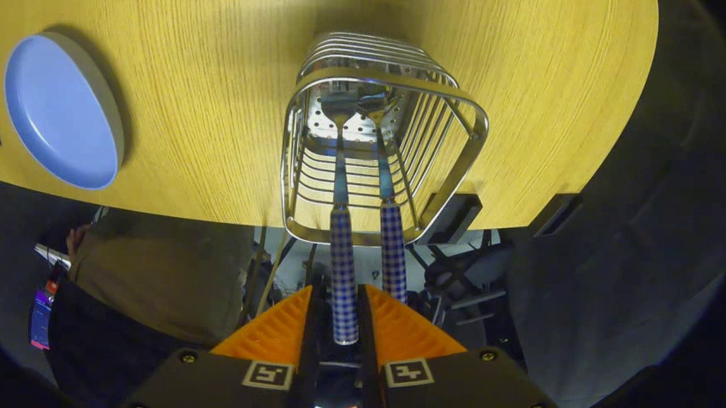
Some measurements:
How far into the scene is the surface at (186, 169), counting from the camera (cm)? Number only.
23.4
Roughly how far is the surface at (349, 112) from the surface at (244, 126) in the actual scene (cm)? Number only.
9.2
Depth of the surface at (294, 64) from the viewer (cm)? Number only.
16.6
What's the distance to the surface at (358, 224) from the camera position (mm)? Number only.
321
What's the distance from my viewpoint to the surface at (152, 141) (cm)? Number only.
20.3
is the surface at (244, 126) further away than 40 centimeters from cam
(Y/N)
N
